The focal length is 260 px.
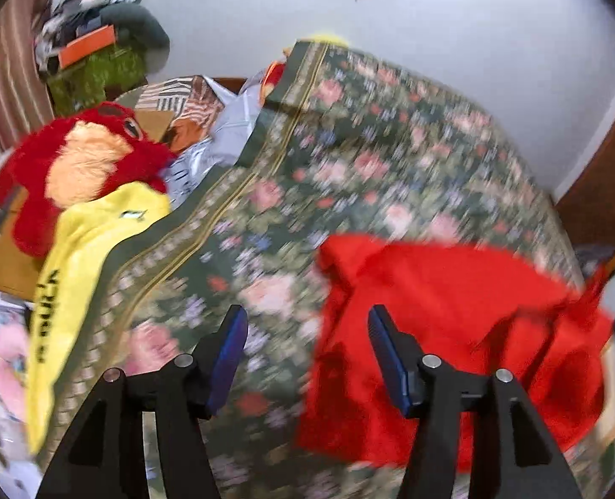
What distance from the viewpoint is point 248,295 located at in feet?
0.828

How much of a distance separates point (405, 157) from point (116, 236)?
45.9 centimetres

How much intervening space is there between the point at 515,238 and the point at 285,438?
35.5cm

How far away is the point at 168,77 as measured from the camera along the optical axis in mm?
1076

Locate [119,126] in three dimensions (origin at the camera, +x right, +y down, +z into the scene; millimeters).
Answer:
(-285, -186, 282)

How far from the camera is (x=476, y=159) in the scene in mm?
398

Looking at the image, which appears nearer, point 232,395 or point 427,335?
point 232,395

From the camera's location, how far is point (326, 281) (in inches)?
10.78

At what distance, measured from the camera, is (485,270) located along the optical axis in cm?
22.9

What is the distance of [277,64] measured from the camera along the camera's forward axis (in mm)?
409

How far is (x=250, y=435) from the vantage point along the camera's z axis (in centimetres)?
15.2

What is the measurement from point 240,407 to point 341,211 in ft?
0.853

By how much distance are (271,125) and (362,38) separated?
1022mm

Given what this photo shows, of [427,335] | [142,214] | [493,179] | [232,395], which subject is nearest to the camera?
[232,395]

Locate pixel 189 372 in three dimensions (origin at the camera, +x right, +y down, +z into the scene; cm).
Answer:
(-3.7, 3.9, 6.9)

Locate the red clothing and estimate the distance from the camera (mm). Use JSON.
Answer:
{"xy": [447, 324], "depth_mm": 203}

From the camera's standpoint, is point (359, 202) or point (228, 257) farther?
point (359, 202)

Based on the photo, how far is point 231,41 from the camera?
93.9cm
